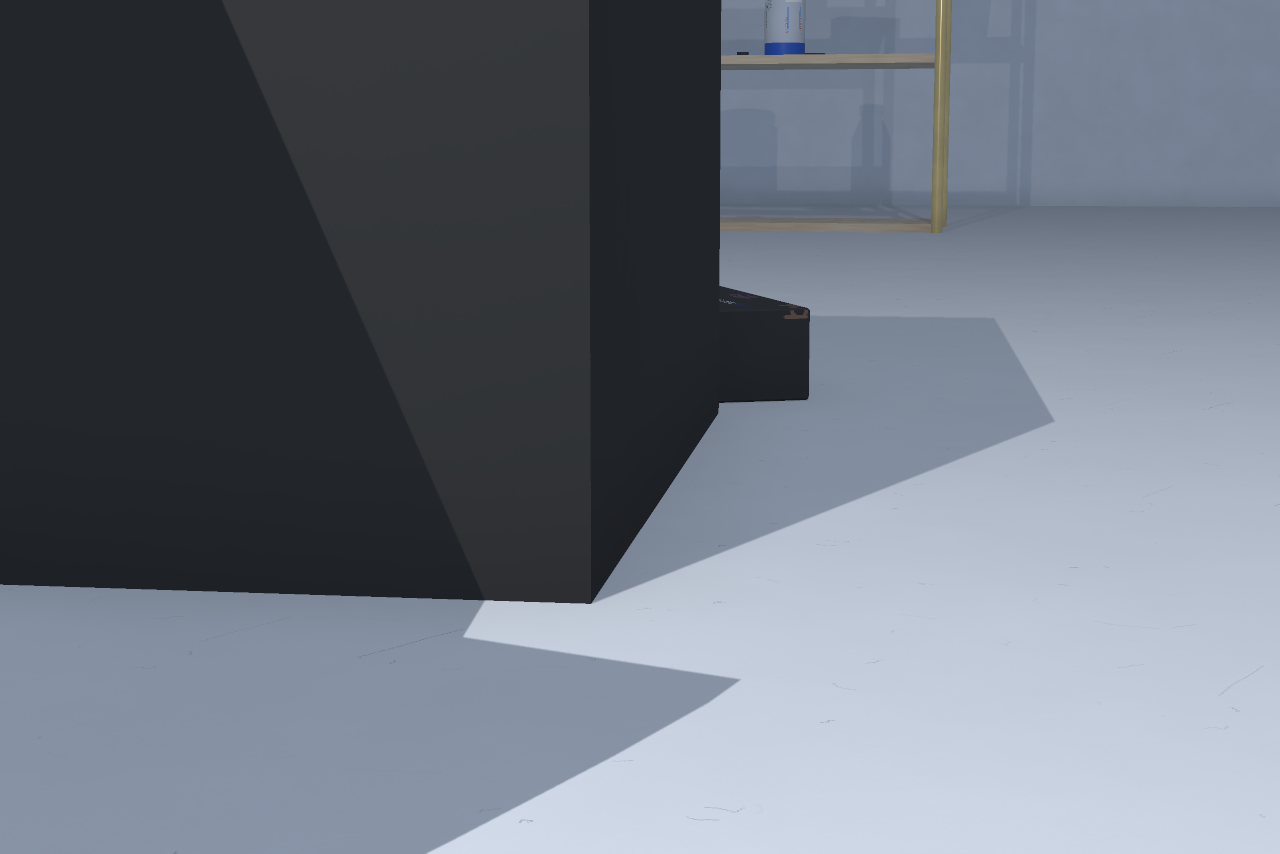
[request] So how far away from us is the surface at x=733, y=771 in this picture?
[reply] 29.7 cm
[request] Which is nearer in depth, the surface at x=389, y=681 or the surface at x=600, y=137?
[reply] The surface at x=389, y=681
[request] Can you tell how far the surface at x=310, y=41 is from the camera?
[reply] 39.7 cm
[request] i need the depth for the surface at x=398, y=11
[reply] 39.3 cm
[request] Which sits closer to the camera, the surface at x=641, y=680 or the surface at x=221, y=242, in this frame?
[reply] The surface at x=641, y=680
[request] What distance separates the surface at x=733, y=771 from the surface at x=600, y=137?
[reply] 16.2 cm
